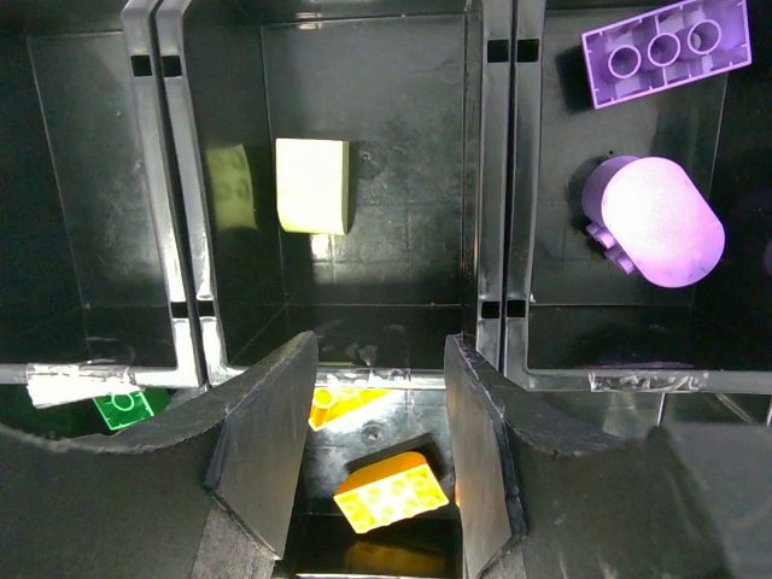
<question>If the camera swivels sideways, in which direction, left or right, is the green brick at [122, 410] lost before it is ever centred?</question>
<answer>Right.</answer>
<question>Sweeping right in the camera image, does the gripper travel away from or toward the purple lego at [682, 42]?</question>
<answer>Toward.</answer>
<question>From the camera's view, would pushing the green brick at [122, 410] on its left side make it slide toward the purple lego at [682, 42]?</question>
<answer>Yes.</answer>
